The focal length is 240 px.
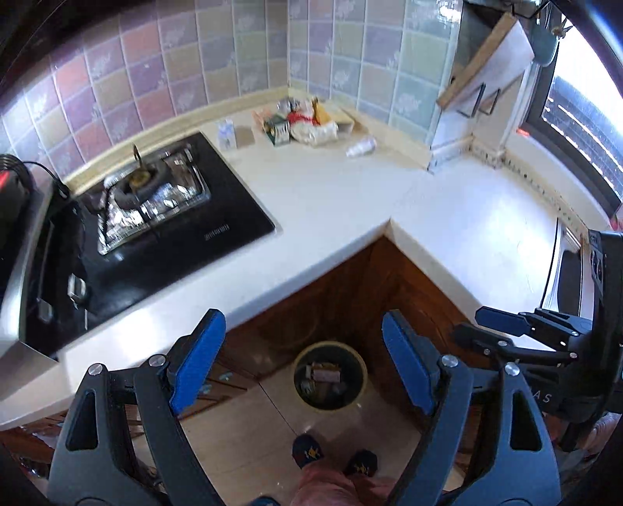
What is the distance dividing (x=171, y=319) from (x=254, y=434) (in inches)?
32.28

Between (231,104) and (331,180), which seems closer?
(331,180)

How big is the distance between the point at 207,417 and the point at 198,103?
3.741 feet

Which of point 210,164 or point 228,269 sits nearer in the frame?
point 228,269

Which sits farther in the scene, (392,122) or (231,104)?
(231,104)

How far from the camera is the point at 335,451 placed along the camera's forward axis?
0.691 meters

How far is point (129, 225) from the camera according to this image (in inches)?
12.76

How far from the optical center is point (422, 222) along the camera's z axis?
35.7 cm

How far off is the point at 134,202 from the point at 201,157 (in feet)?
0.603

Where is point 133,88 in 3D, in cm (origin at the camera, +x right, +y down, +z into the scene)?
(-44.4, -41.0, 39.5)

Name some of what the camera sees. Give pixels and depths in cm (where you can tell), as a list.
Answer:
- white counter (448, 218): 36.4 cm
- black gas hob (156, 218): 33.4 cm
- cutting board rack (487, 66)
- small carton (227, 134): 45.7 cm
- round trash bin (330, 376): 85.3 cm
- small white bottle (361, 147): 45.5 cm

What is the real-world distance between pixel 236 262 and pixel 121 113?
556mm

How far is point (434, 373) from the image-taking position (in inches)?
2.53

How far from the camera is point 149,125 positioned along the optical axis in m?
0.500

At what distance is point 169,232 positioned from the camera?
32.6 centimetres

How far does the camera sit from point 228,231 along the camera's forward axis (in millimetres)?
331

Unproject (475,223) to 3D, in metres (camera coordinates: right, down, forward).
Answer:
(0.312, -0.045, 0.362)

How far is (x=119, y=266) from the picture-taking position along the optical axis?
28.8cm
